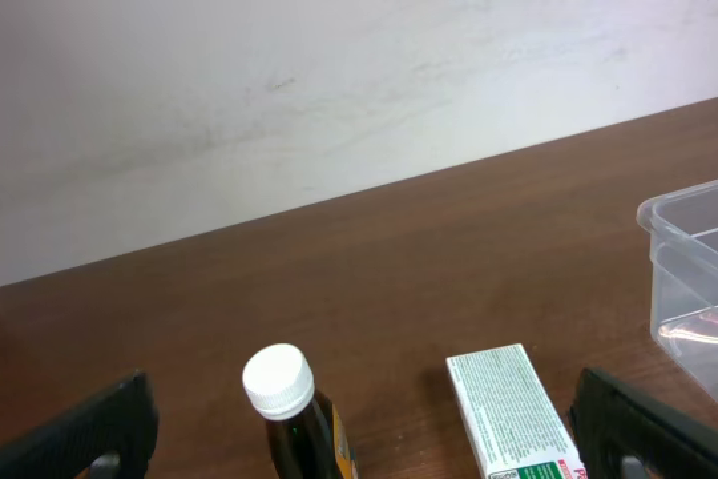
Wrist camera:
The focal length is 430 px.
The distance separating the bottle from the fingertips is 4 in.
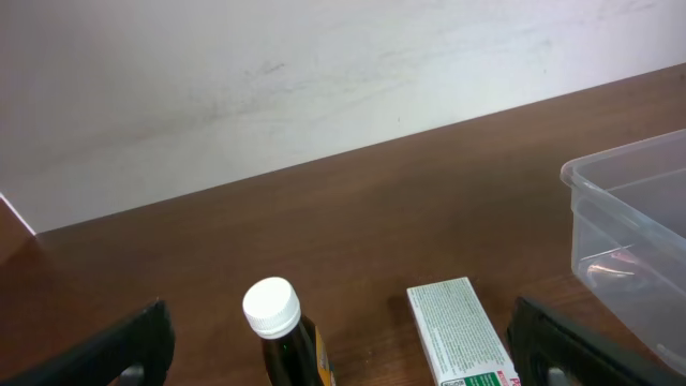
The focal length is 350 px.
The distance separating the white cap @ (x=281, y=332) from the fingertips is 4 in.
